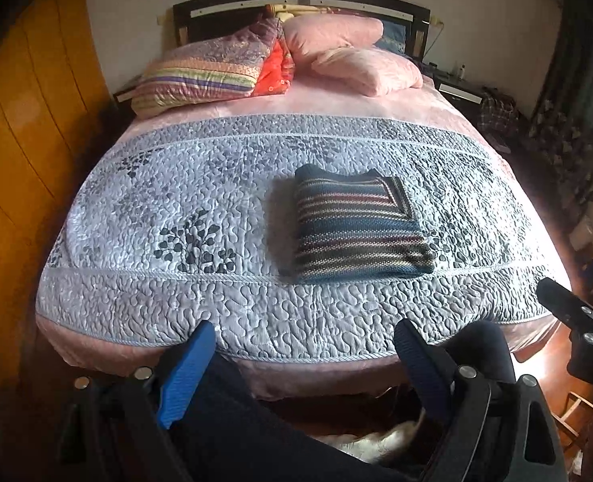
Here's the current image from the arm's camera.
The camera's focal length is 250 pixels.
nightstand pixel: 461,93
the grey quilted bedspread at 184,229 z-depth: 52.6 centimetres
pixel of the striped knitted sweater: 357,227
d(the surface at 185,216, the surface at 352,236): 38.8 centimetres
